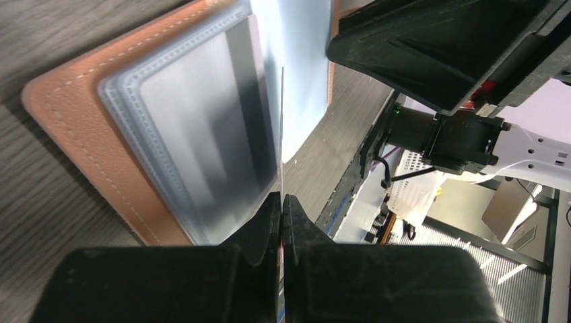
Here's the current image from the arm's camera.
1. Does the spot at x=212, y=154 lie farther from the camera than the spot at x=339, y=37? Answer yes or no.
No
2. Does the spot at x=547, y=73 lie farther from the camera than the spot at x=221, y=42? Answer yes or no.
Yes
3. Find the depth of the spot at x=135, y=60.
About 7.7 centimetres
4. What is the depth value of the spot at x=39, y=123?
About 6.5 centimetres
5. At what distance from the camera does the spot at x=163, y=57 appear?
About 7.9 centimetres
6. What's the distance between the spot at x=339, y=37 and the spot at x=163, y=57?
About 11.4 centimetres
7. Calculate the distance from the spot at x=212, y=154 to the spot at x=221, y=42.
About 4.1 centimetres
